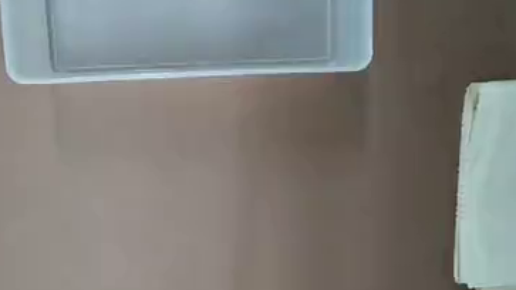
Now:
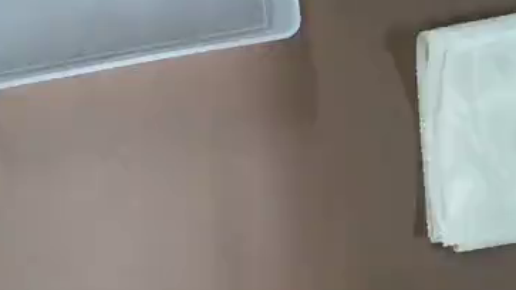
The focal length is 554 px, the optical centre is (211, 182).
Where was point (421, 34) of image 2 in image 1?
[472, 85]
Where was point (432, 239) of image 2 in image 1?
[457, 279]
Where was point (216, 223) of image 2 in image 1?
[255, 239]
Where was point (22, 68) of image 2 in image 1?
[92, 67]
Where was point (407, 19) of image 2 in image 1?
[460, 70]
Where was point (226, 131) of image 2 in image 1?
[278, 152]
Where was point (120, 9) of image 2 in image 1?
[194, 24]
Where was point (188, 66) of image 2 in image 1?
[251, 86]
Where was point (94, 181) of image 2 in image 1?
[145, 183]
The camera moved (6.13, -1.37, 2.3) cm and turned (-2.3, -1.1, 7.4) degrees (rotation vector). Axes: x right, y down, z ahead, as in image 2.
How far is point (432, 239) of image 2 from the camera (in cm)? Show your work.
Same point in image 1: (457, 279)
Lens distortion: small
With the camera's turn undone = (457, 279) rotated by (2.3, 1.1, -7.4) degrees = (478, 224)
Disparity in x = 478 - 432 = 46 px
Pixels from centre = 478 - 211 = 267 px
Depth = (focal length * move right - pixels from centre * move ahead) / disparity = (554 * 6.13 - 267 * 2.3) / 46 = (3396.02 - 614.1) / 46 = 2781.92 / 46 = 60.5 cm
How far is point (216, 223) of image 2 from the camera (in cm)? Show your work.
Same point in image 1: (255, 239)
Lens distortion: small
With the camera's turn undone = (255, 239) rotated by (2.3, 1.1, -7.4) degrees = (271, 210)
Disparity in x = 271 - 216 = 55 px
Pixels from centre = 271 - 211 = 60 px
Depth = (focal length * move right - pixels from centre * move ahead) / disparity = (554 * 6.13 - 60 * 2.3) / 55 = (3396.02 - 138) / 55 = 3258.02 / 55 = 59.2 cm
